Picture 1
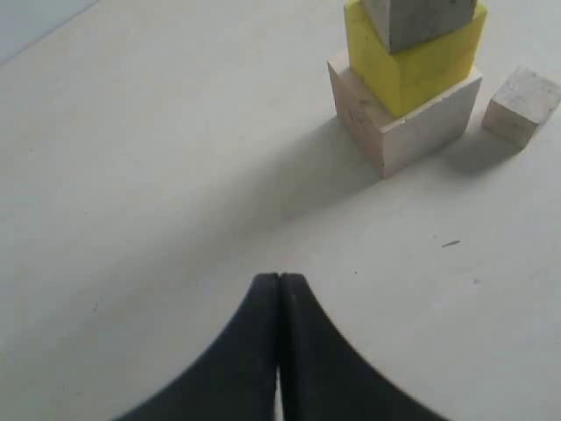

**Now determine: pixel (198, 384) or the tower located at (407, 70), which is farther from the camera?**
The tower located at (407, 70).

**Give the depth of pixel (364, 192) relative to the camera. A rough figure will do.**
Around 15 inches.

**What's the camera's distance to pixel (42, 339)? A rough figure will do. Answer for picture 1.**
Around 15 inches.

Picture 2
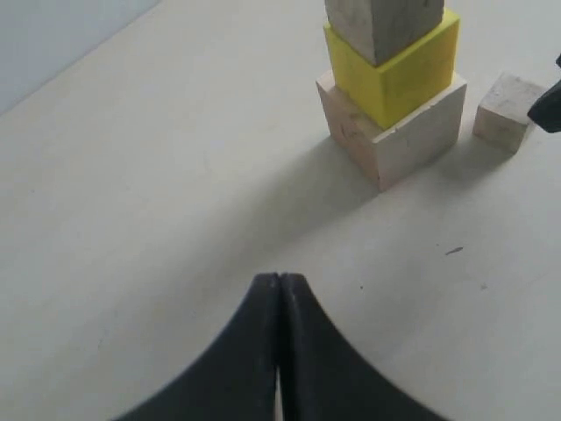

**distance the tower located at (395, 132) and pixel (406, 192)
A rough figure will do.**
Around 3 inches.

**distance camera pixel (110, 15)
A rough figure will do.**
Around 22 inches.

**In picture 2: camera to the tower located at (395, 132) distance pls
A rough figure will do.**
Around 12 inches.

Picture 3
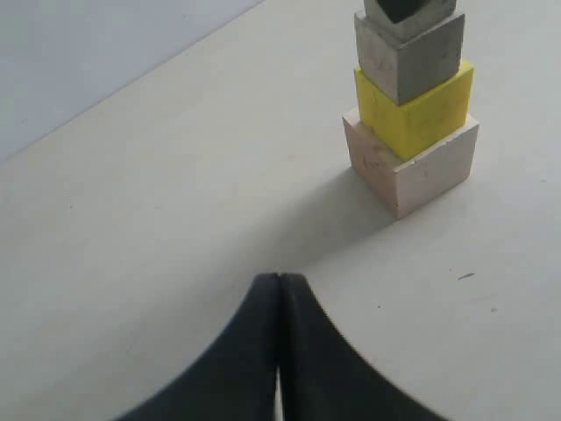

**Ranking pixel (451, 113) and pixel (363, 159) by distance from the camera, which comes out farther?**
Pixel (363, 159).

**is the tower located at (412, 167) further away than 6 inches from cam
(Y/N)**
Y.

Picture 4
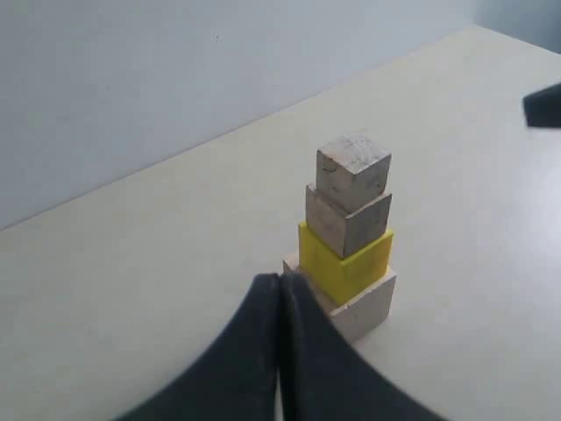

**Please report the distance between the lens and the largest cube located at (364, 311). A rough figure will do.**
Around 17 inches.

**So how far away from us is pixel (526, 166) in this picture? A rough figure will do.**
Around 25 inches.

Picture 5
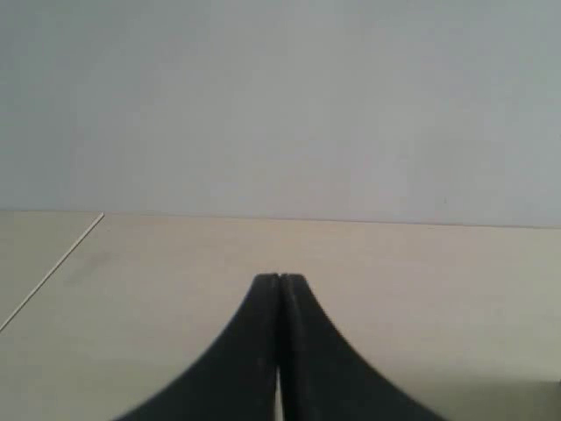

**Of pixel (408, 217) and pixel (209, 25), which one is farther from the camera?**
Pixel (408, 217).

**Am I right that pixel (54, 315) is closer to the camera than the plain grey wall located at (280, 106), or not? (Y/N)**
Y.

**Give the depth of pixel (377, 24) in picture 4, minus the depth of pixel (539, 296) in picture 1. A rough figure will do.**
19 inches.

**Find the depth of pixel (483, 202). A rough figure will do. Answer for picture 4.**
Around 23 inches.

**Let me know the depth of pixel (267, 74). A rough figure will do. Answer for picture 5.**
Around 26 inches.

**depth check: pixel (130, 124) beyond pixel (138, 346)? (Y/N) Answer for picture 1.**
Y.

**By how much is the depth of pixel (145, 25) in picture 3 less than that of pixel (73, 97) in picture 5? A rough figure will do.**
4 inches.

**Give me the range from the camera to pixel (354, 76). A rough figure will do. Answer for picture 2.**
Around 12 inches.

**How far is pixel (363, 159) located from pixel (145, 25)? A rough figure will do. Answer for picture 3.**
Around 14 inches.

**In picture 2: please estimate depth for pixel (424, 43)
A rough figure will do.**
Around 10 inches.

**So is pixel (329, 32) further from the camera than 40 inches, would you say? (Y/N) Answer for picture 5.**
N.

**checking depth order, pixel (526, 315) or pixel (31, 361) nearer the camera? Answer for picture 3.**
Pixel (526, 315).

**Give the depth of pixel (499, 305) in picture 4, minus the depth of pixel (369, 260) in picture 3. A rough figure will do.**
3 inches.

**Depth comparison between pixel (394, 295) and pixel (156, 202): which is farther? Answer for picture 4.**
Pixel (156, 202).

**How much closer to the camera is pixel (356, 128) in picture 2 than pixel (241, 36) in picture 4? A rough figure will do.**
13 inches.

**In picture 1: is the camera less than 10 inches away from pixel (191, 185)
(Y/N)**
N.

